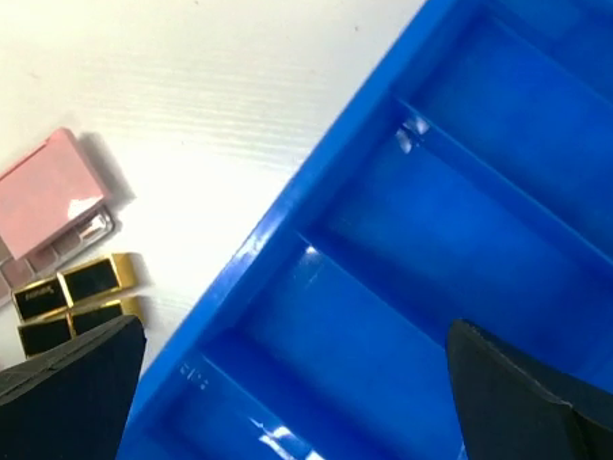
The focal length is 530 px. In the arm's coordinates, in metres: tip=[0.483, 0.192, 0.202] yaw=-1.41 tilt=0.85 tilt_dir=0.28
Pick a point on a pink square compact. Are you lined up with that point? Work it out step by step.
Pink square compact: at (52, 189)
Going straight down, the gripper lands at: (348, 284)
Gap right in the image ≈ -0.180 m
Gap up in the image ≈ 0.059 m
Image right, in the arm's axes = (cos(yaw), sin(yaw)) = (cos(-1.41), sin(-1.41)) = (0.160, -0.987)
Image up, in the arm's axes = (-sin(yaw), cos(yaw)) = (0.987, 0.160)
Move = gap right × image right + gap up × image up = -0.180 × (0.160, -0.987) + 0.059 × (0.987, 0.160) = (0.029, 0.187) m
New position = tip + move = (0.483, 0.192) + (0.029, 0.187) = (0.512, 0.379) m
Length of the move = √(0.029² + 0.187²) = 0.189 m
Lined up (within 0.02 m)? 0.189 ≥ 0.02, so no
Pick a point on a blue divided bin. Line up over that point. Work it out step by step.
Blue divided bin: at (535, 48)
Going straight down, the gripper lands at: (348, 284)
Gap right in the image ≈ 0.107 m
Gap up in the image ≈ 0.137 m
Image right, in the arm's axes = (cos(yaw), sin(yaw)) = (cos(-1.41), sin(-1.41)) = (0.160, -0.987)
Image up, in the arm's axes = (-sin(yaw), cos(yaw)) = (0.987, 0.160)
Move = gap right × image right + gap up × image up = 0.107 × (0.160, -0.987) + 0.137 × (0.987, 0.160) = (0.152, -0.084) m
New position = tip + move = (0.483, 0.192) + (0.152, -0.084) = (0.635, 0.108) m
Length of the move = √(0.152² + (-0.084)²) = 0.174 m
Already lined up (within 0.02 m)? 0.174 ≥ 0.02, so no
